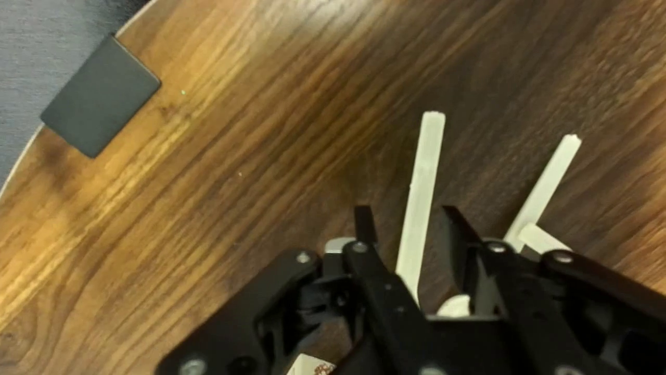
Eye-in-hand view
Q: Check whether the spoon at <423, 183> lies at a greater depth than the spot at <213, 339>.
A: Yes.
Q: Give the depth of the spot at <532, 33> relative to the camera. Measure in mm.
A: 168 mm.
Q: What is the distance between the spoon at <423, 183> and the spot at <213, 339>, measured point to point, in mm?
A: 126 mm.
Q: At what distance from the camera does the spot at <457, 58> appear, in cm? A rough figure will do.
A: 17 cm.
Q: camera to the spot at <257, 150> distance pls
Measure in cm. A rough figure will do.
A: 18 cm.
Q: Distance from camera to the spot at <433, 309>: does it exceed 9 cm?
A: Yes.
